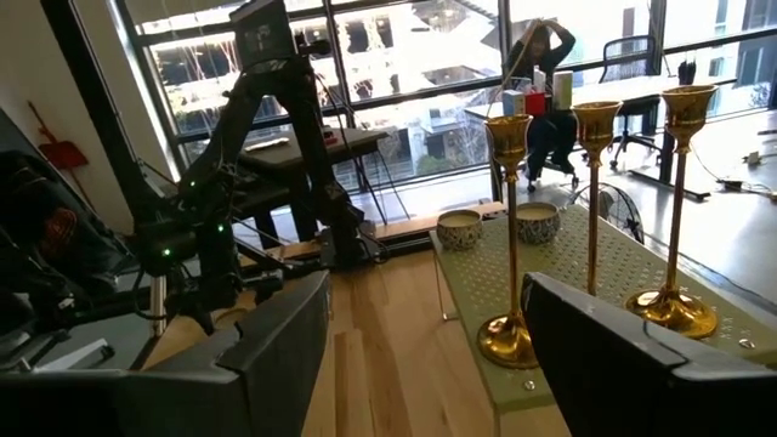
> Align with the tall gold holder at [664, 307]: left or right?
right
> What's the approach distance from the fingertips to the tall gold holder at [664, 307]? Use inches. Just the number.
7.3
